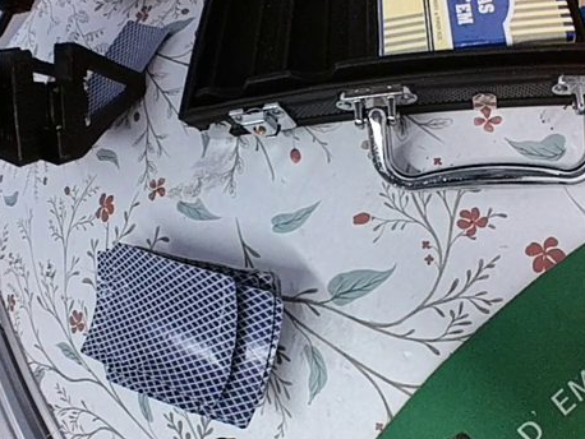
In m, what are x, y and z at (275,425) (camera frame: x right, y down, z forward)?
(-0.010, 0.096, 0.189)

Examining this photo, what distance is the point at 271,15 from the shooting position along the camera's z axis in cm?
24.6

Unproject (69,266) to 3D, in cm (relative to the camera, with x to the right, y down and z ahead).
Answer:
(-15.4, 3.0, 27.2)

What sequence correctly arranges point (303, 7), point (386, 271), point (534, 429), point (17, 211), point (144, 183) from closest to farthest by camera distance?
point (534, 429), point (386, 271), point (303, 7), point (144, 183), point (17, 211)

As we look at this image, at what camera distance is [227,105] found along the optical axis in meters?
0.20

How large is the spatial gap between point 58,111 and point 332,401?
0.22 metres

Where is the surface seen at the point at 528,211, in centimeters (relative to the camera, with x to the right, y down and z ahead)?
(10.0, -0.4, 16.7)

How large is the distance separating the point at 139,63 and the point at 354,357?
0.804 feet

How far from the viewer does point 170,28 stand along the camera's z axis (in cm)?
29.2

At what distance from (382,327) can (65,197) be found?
0.24m

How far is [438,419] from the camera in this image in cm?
15.9

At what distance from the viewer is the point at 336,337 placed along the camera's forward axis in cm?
18.8

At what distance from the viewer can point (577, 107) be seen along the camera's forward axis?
145 mm

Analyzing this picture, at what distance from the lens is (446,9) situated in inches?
6.97

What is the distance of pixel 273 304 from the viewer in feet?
0.58

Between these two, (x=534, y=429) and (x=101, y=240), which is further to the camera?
(x=101, y=240)

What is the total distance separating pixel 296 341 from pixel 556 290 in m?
0.12

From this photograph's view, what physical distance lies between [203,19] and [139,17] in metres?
0.12

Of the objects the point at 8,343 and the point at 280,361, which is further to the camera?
the point at 8,343

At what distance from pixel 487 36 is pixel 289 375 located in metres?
0.18

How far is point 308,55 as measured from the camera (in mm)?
219

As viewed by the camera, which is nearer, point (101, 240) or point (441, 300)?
point (441, 300)

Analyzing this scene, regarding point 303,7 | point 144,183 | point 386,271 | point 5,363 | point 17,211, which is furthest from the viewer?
point 17,211
